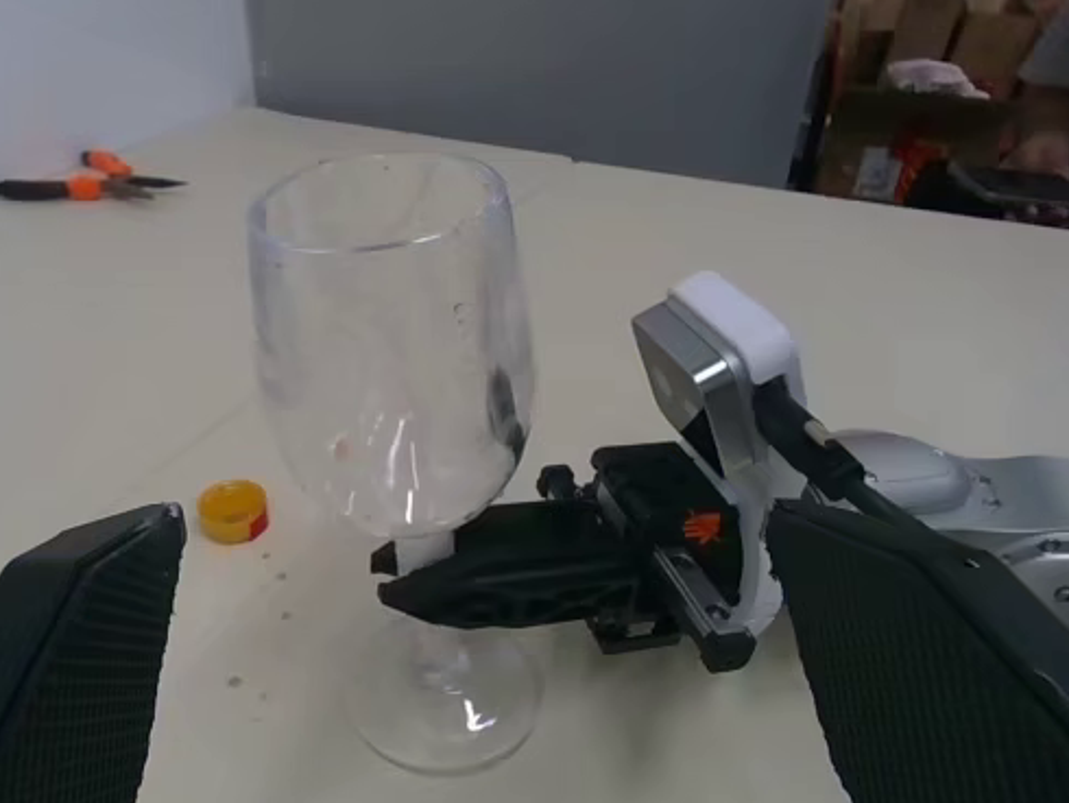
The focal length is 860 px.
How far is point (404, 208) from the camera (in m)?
0.212
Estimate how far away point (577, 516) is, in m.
0.267
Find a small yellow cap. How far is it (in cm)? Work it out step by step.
Position in the image: (232, 513)
Opposite edges: (197, 512), (267, 512)
Apparent size = 267 - 197 = 70 px
True size ≈ 2.9 cm
Depth = focal length * true size / apparent size = 860 * 2.9 / 70 = 35.6 cm
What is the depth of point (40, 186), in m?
0.684
